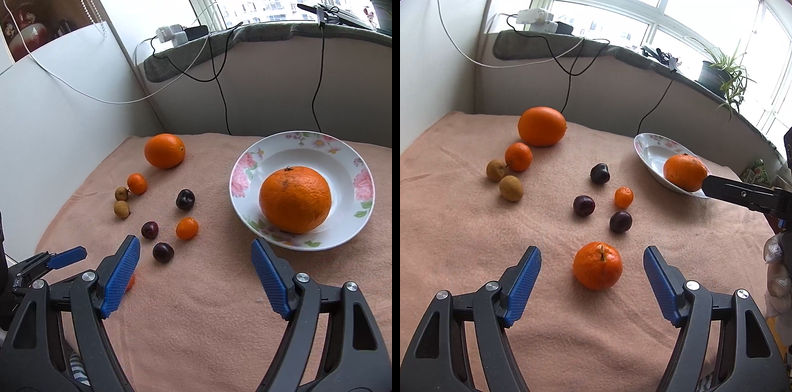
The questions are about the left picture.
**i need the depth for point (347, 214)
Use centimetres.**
around 14.7 cm

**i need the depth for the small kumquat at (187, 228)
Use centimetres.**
around 21.6 cm

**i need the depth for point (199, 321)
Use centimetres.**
around 15.1 cm

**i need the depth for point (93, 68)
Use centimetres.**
around 36.3 cm

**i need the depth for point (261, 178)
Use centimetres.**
around 23.0 cm

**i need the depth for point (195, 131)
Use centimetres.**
around 56.8 cm

